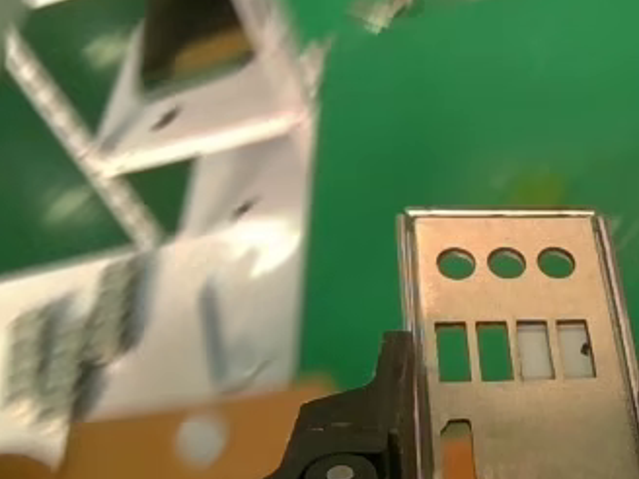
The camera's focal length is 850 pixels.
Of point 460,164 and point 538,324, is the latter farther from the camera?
No.
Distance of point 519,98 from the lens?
58.4 cm.
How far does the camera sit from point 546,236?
18.7 cm.
